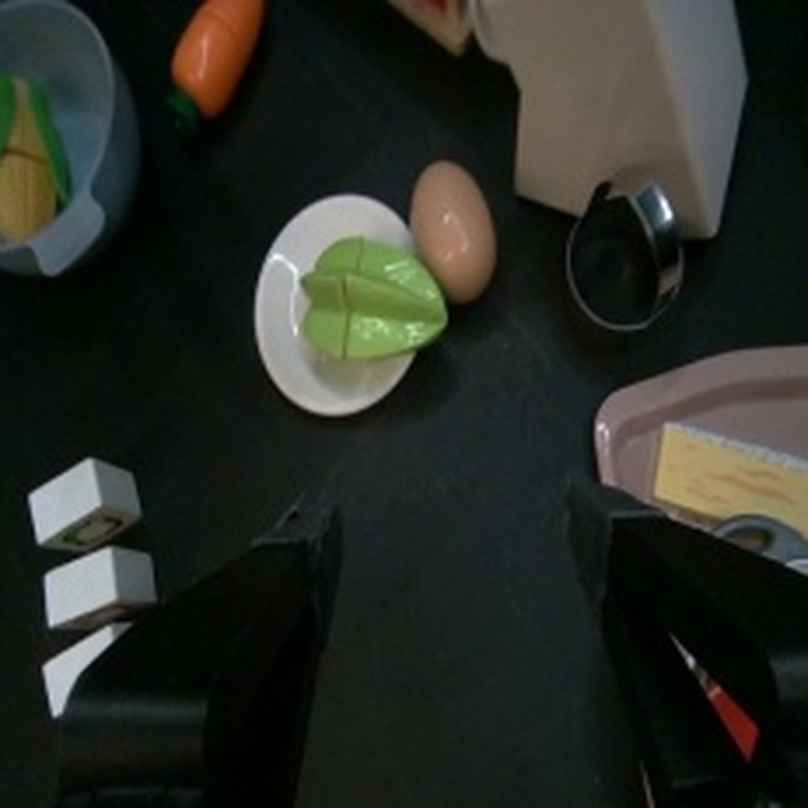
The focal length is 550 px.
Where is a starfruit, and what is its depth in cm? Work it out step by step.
Position in the image: (369, 299)
Endpoints: (309, 299), (442, 299)
Size in pixels = 442 - 309 = 133 px
True size ~ 6.6 cm
Distance = focal length * true size / size in pixels = 550 * 6.6 / 133 = 27.3 cm
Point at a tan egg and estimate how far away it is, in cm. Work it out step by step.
Position in the image: (452, 232)
Endpoints: (413, 242), (491, 222)
Size in pixels = sqrt((491 - 413)**2 + (242 - 222)**2) = 81 px
True size ~ 3.9 cm
Distance = focal length * true size / size in pixels = 550 * 3.9 / 81 = 26.5 cm
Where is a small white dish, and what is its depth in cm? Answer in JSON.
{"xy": [313, 379], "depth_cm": 29.6}
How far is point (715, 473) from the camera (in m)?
0.246
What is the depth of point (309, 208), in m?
0.305
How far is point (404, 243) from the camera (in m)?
0.297
